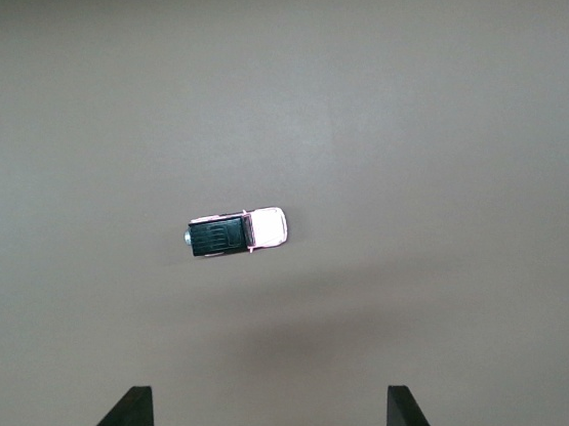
Operator check: the toy at pixel (x=237, y=232) left or right of TCP? Answer in JSON.
=> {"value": "left"}
From the hand camera, give the toy at pixel (x=237, y=232)'s vertical offset from the gripper centerline. Report lengths in m. Answer in JSON. Use signs: + is up.
=> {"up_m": 0.046}
How far does the hand have to reach forward to get level with the toy at pixel (x=237, y=232), in m? Answer in JSON.
=> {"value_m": 0.346}
